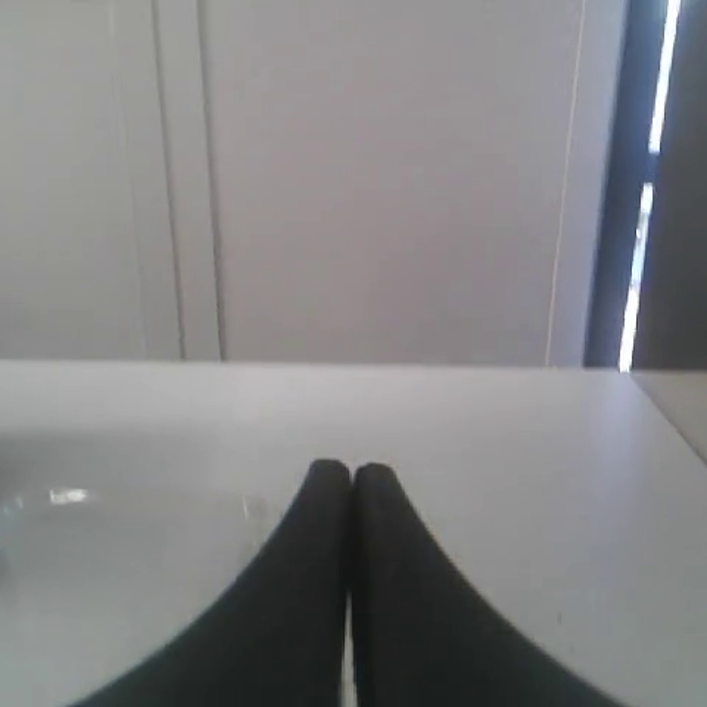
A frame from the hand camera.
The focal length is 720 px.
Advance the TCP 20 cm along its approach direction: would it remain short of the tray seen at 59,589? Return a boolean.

True

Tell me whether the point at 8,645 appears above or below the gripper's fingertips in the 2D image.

Below

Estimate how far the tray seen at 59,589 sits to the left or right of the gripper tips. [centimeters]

Left by 17.2 cm

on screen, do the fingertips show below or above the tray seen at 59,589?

Above

